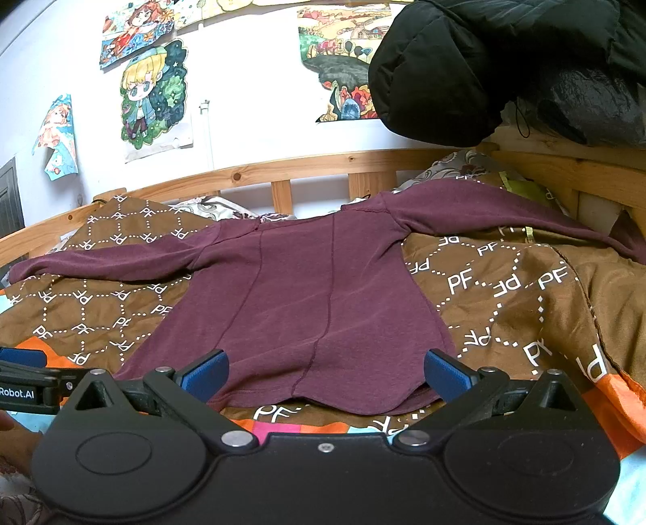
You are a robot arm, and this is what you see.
I'd like the distance from the camera to the spot at (521, 176).
A) 49 cm
B) 13 cm
C) 25 cm
D) 94 cm
Answer:
A) 49 cm
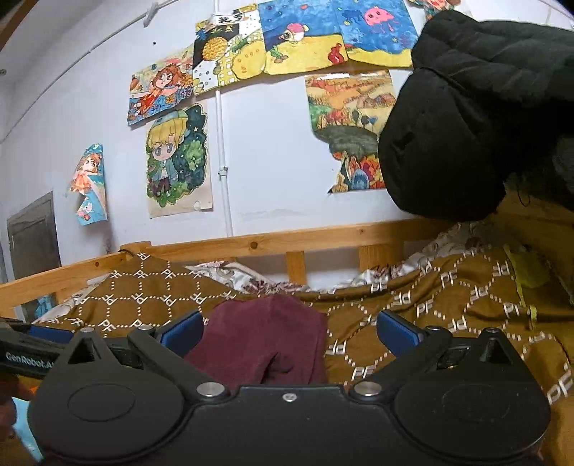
I'd like the distance from the camera to the spot at (224, 108).
A) 38 cm
B) 74 cm
Answer:
B) 74 cm
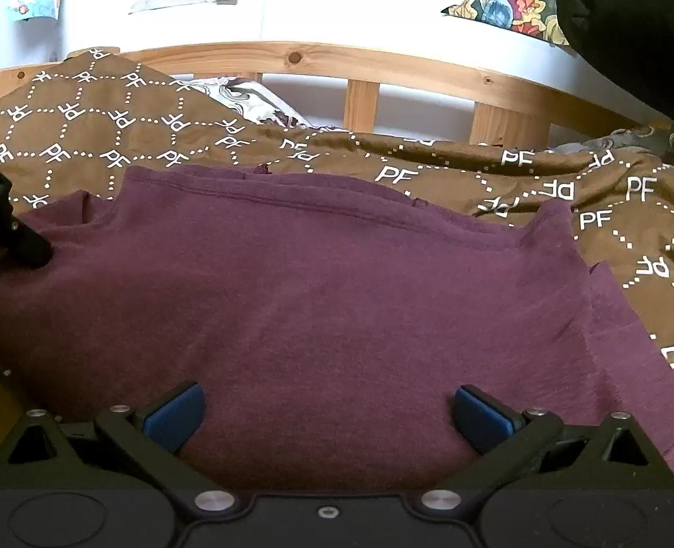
I'd like the distance from the camera to the spot at (45, 443).
A) 14 cm
B) 6 cm
Answer:
B) 6 cm
